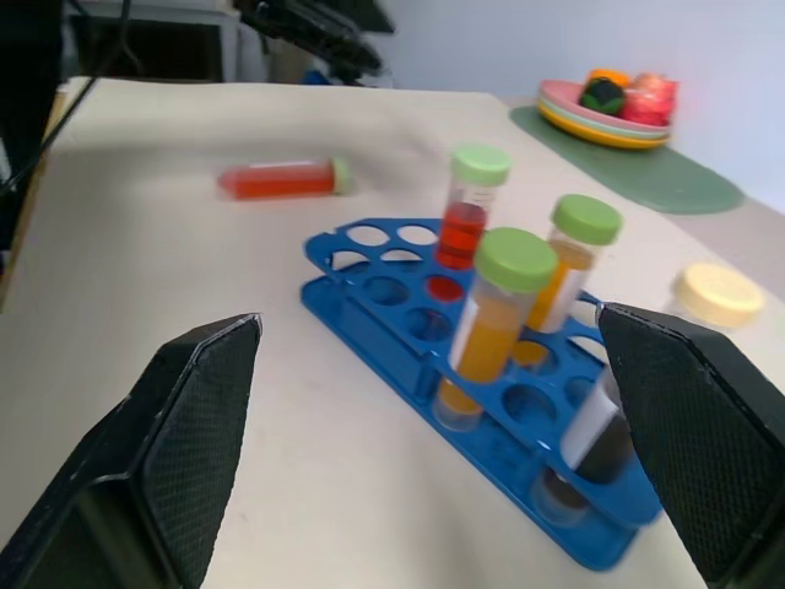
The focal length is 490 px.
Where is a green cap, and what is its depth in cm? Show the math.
Pixel: (513, 258)
Edges: (480, 243), (550, 278)
Size in pixels = √((550 - 480)² + (278 - 243)²) = 78 px
Real size ≈ 3.1 cm
Depth = focal length · real size / size in pixels = 490 · 3.1 / 78 = 19.5 cm
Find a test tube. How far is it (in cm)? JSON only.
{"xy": [586, 226], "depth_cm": 23.3}
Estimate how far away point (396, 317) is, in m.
0.262
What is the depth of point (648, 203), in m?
0.549
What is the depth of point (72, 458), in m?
0.057
